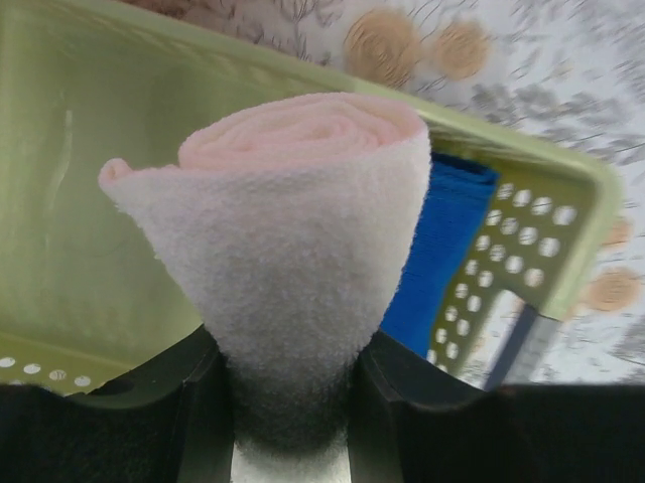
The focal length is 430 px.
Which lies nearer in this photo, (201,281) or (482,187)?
(201,281)

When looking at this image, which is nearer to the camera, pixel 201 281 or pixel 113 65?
pixel 201 281

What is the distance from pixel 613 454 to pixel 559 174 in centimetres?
18.1

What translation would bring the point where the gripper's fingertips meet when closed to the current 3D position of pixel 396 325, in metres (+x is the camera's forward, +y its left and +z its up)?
(0.077, -0.048, -0.022)

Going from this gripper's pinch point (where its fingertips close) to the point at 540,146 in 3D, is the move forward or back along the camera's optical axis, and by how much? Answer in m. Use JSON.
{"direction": "forward", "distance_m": 0.022}

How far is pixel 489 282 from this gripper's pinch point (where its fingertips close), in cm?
11.6

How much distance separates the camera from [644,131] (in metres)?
0.257

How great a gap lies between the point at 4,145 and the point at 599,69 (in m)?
0.328

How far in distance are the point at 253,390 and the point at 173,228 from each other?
4.3 cm

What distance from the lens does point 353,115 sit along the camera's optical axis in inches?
3.70

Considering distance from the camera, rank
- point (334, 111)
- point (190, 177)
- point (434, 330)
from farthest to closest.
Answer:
point (434, 330) > point (334, 111) > point (190, 177)

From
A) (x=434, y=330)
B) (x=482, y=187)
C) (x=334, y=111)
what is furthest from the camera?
(x=434, y=330)

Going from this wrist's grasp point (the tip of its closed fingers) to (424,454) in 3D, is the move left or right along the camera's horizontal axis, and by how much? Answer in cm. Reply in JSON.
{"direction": "right", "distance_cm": 2.3}

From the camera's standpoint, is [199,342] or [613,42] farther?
[613,42]

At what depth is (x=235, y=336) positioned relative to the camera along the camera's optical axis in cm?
8.9

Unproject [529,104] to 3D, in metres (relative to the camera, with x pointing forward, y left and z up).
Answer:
(0.246, -0.115, 0.076)

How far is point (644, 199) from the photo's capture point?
269mm

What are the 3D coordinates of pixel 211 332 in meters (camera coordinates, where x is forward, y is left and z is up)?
(0.093, 0.024, -0.020)

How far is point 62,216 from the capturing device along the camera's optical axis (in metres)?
0.241

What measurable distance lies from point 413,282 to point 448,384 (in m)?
0.148

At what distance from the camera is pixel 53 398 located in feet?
0.120

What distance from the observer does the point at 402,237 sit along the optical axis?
0.087 metres

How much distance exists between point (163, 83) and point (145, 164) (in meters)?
0.045

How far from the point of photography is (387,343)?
0.324 ft

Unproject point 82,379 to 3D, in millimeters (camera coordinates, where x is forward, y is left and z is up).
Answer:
(247, 142, -82)

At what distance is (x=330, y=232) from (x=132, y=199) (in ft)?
0.120

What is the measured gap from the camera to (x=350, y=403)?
106 mm
